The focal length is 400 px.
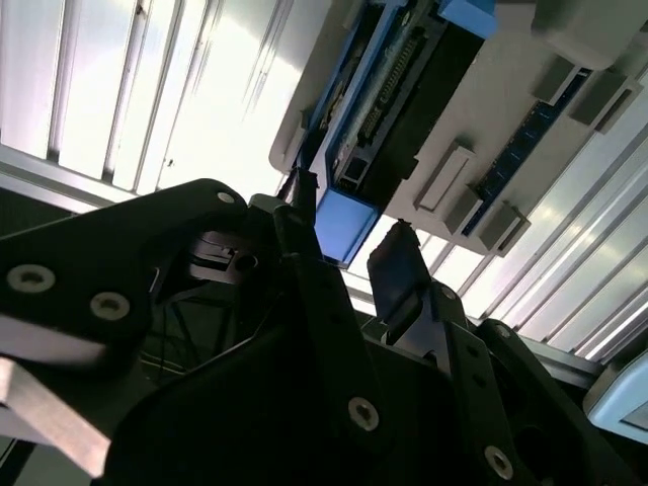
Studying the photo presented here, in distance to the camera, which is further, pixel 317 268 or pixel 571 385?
pixel 571 385

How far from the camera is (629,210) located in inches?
13.33

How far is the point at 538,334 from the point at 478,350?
0.377 metres

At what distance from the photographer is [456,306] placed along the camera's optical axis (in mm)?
116

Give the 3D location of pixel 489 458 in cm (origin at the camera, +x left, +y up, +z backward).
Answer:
(-2.8, -3.6, -6.6)

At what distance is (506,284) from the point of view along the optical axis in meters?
0.376

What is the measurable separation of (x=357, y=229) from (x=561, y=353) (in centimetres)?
38.7

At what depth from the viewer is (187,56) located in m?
0.267

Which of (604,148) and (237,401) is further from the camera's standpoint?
(604,148)

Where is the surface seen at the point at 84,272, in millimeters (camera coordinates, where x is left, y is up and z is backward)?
(40, -5, -67)

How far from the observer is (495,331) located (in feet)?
0.371

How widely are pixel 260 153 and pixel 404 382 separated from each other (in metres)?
0.249

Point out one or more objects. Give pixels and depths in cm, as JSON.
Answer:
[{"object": "disk", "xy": [344, 226], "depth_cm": 15.3}]

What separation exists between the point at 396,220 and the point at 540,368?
0.770ft

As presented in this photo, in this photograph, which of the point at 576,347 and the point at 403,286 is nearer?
the point at 403,286

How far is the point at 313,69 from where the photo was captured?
26.9 cm

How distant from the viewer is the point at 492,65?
0.268m

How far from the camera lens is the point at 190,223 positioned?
91 mm
